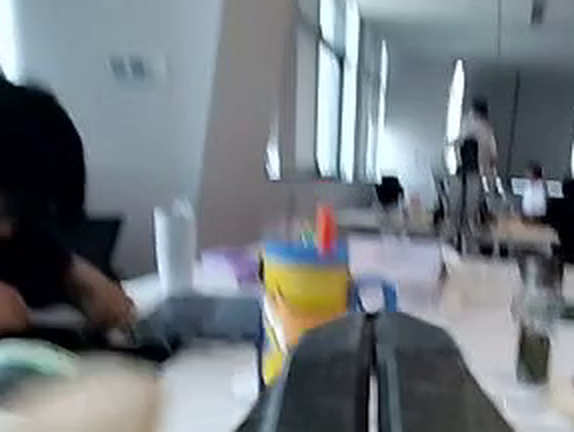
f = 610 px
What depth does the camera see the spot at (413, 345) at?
~7.7 cm.
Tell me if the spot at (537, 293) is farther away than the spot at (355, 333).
Yes.
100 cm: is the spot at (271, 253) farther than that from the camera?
No.
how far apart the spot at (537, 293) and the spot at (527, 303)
~2.1 cm.
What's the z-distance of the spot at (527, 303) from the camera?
~79.8 cm.
